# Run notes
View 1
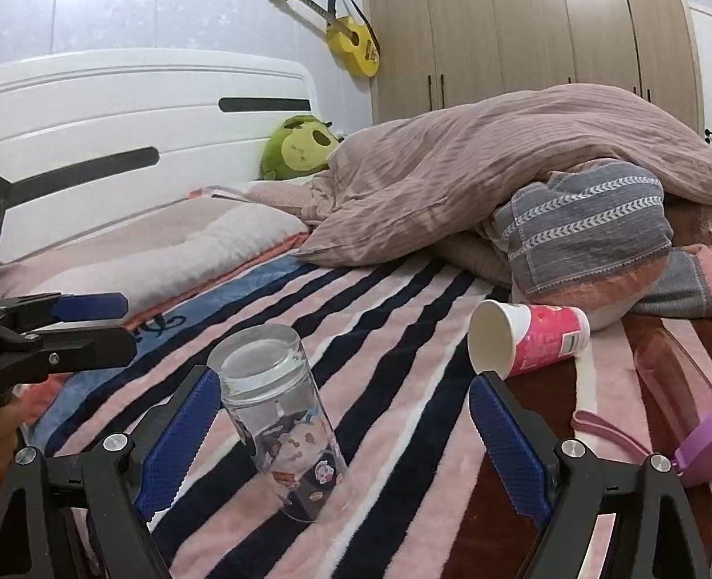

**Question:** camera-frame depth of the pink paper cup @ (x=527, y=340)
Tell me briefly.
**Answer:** Estimated at 28.8cm.

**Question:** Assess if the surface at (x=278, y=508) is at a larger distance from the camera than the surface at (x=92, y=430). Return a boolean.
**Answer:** false

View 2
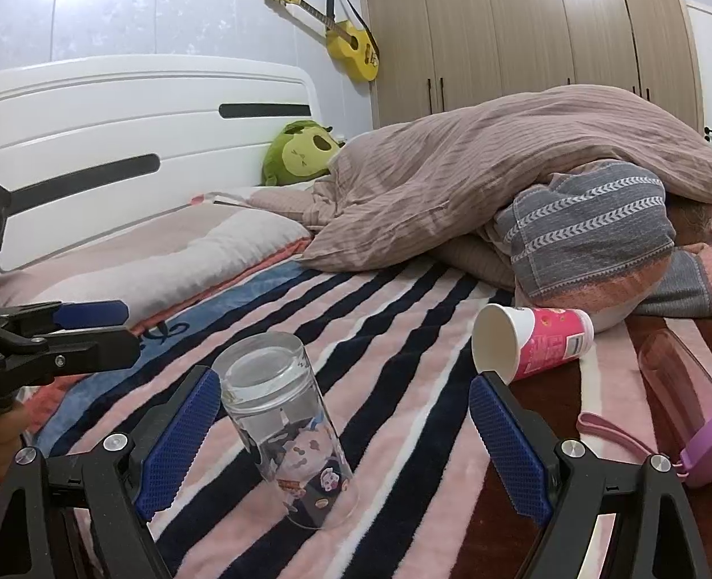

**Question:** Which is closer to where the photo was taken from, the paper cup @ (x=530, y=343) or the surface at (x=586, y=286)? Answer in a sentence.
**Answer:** The paper cup @ (x=530, y=343) is nearer the lens.

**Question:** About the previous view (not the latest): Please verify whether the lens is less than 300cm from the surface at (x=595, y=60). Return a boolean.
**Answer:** true

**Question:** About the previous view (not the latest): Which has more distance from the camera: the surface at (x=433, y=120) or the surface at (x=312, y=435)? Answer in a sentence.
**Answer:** The surface at (x=433, y=120) lies farther out.

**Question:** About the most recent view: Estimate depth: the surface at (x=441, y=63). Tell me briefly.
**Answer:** 174.3cm from the camera.

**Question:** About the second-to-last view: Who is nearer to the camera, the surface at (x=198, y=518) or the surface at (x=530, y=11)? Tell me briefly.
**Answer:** Should be the surface at (x=198, y=518).

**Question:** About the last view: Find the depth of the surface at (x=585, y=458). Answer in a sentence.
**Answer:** That's 6.8cm.

